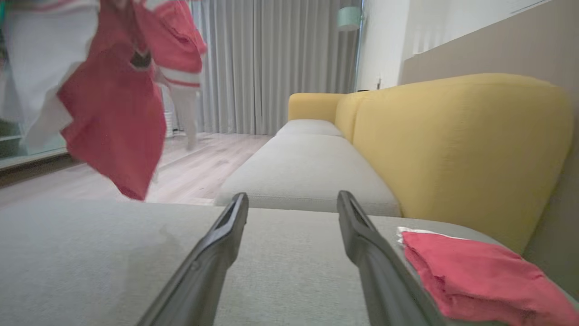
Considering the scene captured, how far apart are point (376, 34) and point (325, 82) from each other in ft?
3.91

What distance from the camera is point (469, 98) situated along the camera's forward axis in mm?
494

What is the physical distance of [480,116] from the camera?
484 millimetres

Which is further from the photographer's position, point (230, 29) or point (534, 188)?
point (230, 29)

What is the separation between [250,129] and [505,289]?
3746 mm

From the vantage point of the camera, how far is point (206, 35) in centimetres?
329.6

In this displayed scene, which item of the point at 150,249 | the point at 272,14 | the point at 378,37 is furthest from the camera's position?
the point at 272,14

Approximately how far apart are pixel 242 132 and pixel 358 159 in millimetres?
3066

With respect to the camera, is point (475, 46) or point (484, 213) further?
point (475, 46)

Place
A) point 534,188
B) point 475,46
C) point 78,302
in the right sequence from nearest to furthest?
1. point 78,302
2. point 534,188
3. point 475,46

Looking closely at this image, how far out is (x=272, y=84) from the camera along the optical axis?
3.49m

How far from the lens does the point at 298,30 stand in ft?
10.58

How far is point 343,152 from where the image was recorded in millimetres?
1110

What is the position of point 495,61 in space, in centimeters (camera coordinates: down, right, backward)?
(-42.9, 73.5, -76.2)

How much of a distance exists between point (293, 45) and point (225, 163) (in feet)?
7.57

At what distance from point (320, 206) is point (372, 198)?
16.2cm

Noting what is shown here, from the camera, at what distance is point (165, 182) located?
161.5 cm

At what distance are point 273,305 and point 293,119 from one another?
2789 mm

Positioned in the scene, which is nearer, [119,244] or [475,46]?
[119,244]

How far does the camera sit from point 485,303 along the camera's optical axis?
23.5cm

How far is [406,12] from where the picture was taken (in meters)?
1.51

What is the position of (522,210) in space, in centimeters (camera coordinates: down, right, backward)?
(7.3, 57.5, -52.8)

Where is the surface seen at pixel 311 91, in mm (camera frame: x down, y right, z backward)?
(-1407, 341, -3484)
